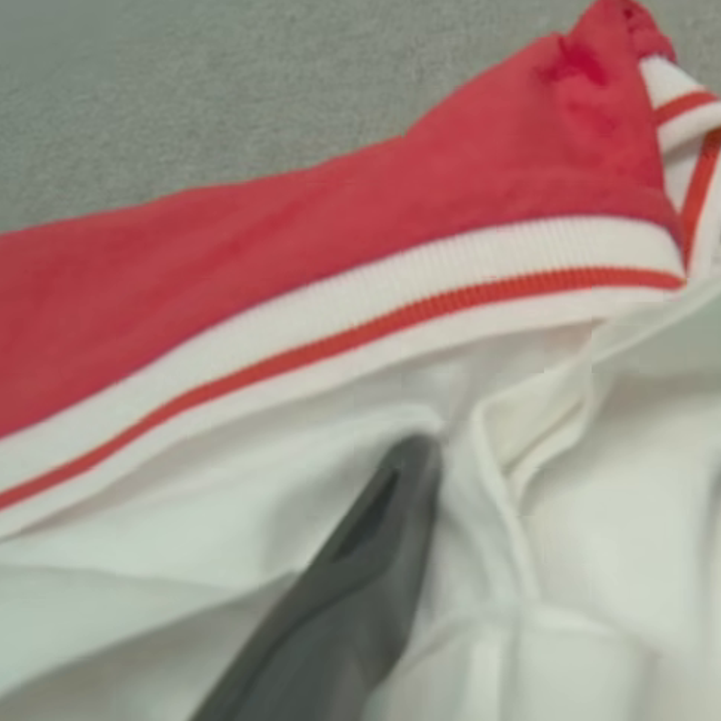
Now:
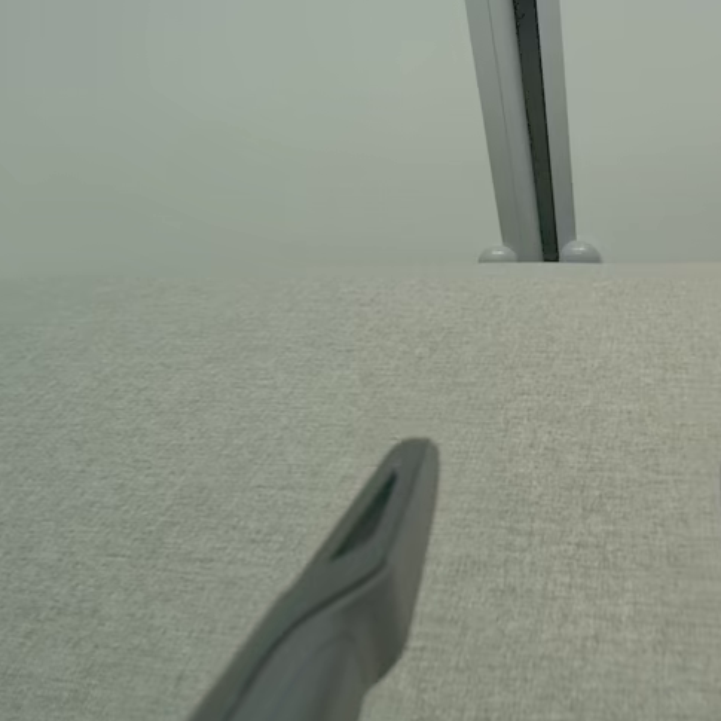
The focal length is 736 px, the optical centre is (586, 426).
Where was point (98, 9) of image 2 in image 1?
out of view
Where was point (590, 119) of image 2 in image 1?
out of view
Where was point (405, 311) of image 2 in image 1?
out of view
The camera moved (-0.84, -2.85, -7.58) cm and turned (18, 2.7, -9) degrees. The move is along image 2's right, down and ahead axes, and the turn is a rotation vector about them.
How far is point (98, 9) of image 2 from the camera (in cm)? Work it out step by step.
Match in image 1: out of view, so can't triangulate
Depth by eye ~ 59.3 cm
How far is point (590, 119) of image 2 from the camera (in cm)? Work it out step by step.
Match in image 1: out of view, so can't triangulate
Depth by eye ~ 61.2 cm
